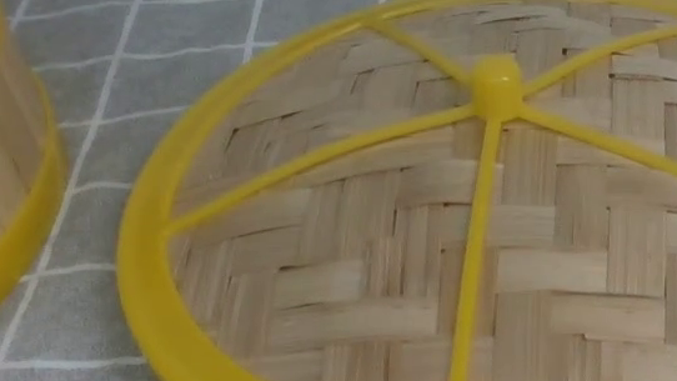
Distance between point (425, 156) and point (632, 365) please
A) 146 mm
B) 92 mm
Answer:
B)
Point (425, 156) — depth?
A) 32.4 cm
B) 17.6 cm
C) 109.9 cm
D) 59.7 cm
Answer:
A)
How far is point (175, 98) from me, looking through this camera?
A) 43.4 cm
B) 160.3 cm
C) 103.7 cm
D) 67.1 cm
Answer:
A)
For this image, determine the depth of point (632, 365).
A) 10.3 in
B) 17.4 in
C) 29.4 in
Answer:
A)
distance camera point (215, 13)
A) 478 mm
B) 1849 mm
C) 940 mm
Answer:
A)
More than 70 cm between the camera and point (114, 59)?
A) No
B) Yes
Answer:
A)
